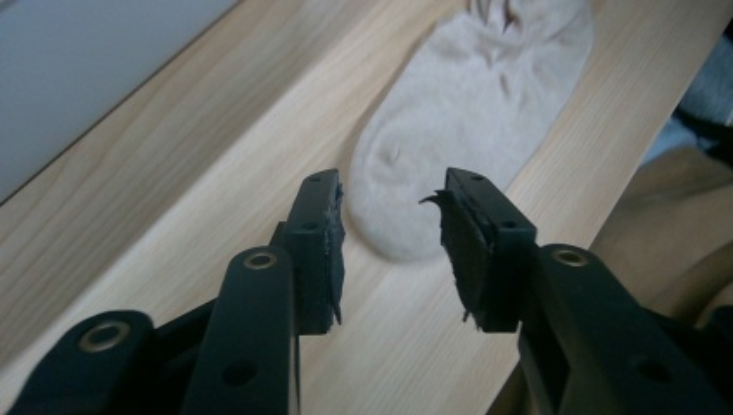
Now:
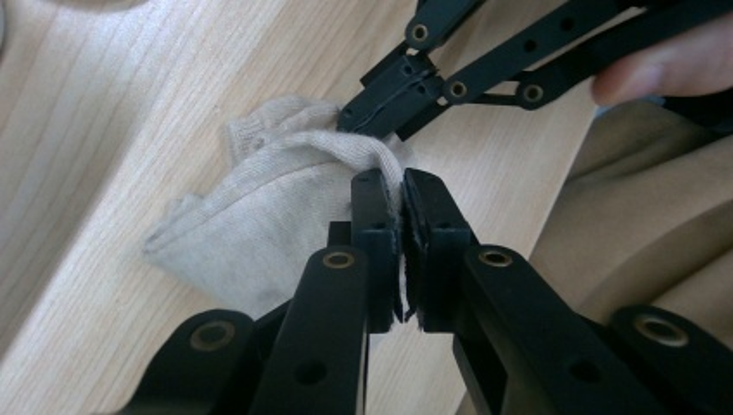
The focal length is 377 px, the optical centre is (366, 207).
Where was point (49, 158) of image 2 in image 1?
[299, 23]
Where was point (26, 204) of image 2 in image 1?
[277, 47]
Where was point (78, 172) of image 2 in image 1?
[314, 37]
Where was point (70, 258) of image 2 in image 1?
[293, 90]
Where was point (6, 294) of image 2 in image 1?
[248, 101]
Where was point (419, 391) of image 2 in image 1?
hidden
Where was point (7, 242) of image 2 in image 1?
[259, 67]
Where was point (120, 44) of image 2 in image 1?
out of view
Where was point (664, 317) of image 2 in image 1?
on the gripper
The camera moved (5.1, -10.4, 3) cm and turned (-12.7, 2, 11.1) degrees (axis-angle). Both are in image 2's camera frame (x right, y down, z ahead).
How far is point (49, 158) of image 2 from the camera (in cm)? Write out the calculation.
Same point in image 1: (299, 23)
Lens distortion: small
Corrected for the turn = (299, 23) rotated by (12.7, -2, -11.1) degrees = (226, -75)
Parallax in y = -75 - 158 = -233 px
Pixels from centre = -75 - 207 = -282 px
Depth = (focal length * move down - pixels from centre * move ahead) / parallax = (377 * (-10.4) - (-282) * 3) / (-233) = (-3920.8 - (-846)) / (-233) = -3074.8 / (-233) = 13.2 cm
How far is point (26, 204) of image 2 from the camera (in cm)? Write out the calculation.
Same point in image 1: (277, 47)
Lens distortion: small
Corrected for the turn = (277, 47) rotated by (12.7, -2, -11.1) degrees = (209, -40)
Parallax in y = -40 - 204 = -244 px
Pixels from centre = -40 - 207 = -247 px
Depth = (focal length * move down - pixels from centre * move ahead) / parallax = (377 * (-10.4) - (-247) * 3) / (-244) = (-3920.8 - (-741)) / (-244) = -3179.8 / (-244) = 13.0 cm
